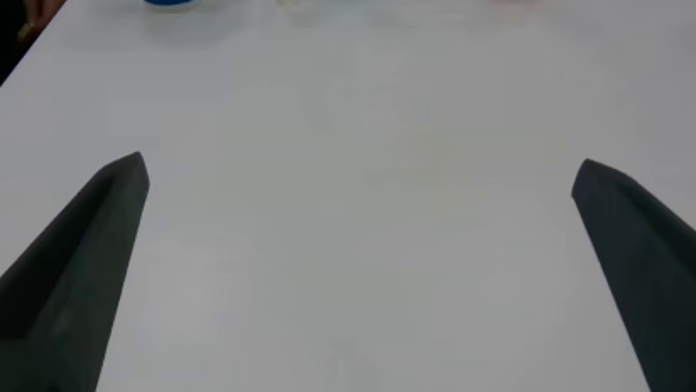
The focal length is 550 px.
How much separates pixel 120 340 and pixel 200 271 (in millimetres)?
50

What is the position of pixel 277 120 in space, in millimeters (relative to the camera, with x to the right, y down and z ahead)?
(-47, -50, 364)

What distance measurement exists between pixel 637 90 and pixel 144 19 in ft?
1.29

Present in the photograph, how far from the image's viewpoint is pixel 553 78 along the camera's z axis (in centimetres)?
40.9

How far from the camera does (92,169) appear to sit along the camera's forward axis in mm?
323

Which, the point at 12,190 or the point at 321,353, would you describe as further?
the point at 12,190

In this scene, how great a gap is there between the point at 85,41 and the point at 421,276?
34.0 centimetres

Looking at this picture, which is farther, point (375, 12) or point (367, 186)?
point (375, 12)

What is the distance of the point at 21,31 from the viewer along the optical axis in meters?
0.82

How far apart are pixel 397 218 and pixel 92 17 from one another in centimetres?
34.0

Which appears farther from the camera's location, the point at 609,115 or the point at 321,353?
the point at 609,115

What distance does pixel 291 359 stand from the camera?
0.794 feet

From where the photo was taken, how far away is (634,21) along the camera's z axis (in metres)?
0.47

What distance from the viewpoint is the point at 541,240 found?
0.974 ft

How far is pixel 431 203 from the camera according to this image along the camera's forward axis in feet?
1.03

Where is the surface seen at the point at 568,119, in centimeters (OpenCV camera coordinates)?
(14.7, -5.1, 37.4)

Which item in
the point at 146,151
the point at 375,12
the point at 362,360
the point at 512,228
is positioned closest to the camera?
the point at 362,360

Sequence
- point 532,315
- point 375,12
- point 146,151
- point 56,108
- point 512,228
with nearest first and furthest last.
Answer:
point 532,315
point 512,228
point 146,151
point 56,108
point 375,12

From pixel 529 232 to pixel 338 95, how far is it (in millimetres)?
163

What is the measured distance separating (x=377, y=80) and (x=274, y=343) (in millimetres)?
224

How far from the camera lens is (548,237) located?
29.9 centimetres

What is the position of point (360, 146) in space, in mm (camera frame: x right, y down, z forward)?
(8, -32, 349)

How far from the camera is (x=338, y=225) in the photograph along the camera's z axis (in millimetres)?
300
